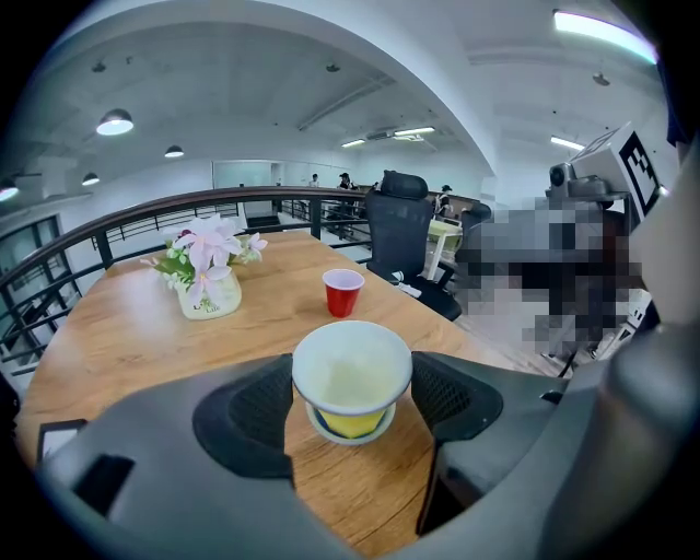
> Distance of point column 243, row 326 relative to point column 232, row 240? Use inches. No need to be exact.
6
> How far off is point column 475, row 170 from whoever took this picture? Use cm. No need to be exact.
325
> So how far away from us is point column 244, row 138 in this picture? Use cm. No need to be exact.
367
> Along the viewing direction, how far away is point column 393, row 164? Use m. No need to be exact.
4.85
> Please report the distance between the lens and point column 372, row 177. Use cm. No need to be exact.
543
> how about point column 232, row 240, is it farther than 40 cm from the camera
no
